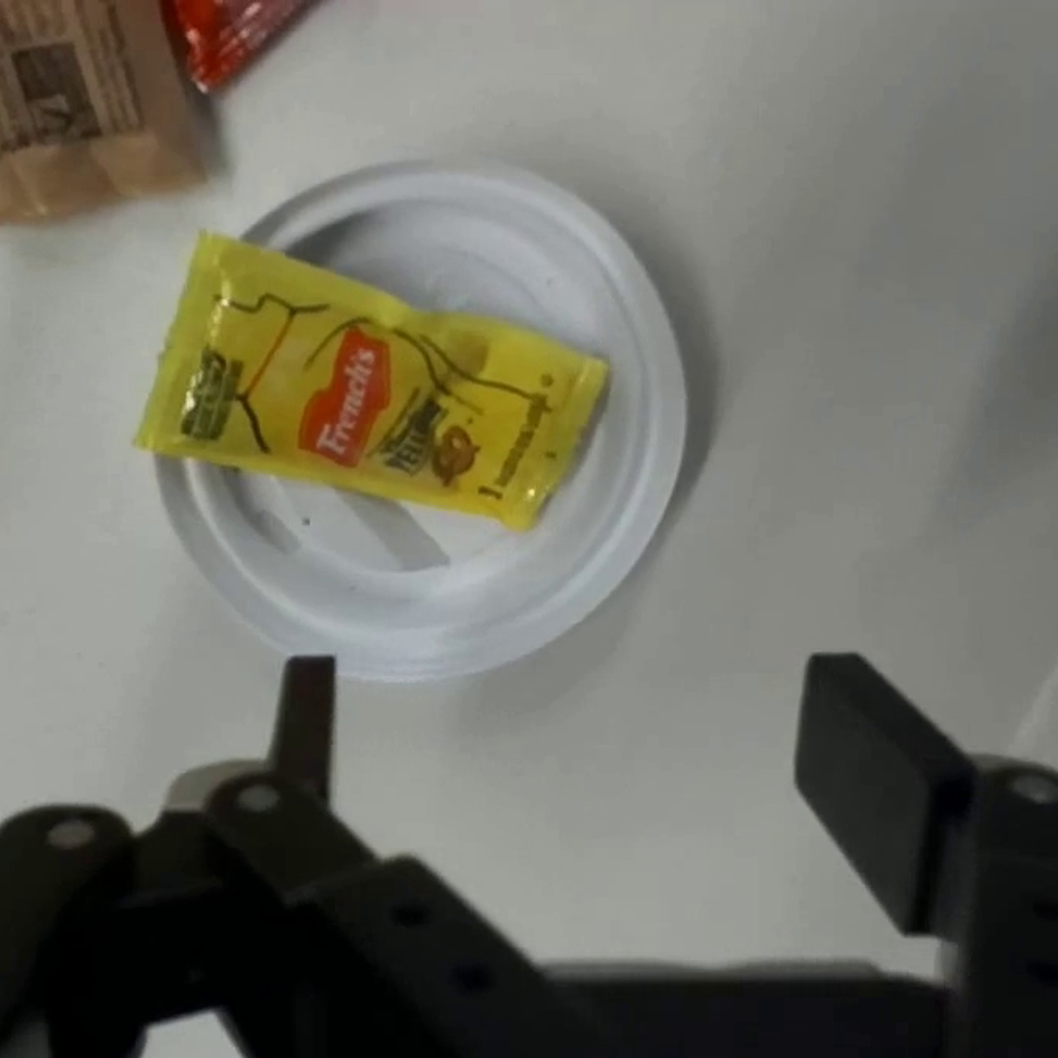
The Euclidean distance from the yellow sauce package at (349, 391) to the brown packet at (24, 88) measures 7.0 centimeters.
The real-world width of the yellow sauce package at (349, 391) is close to 3.3 centimeters.
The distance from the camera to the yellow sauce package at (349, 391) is 19.6 centimeters.
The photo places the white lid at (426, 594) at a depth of 22.2 centimeters.
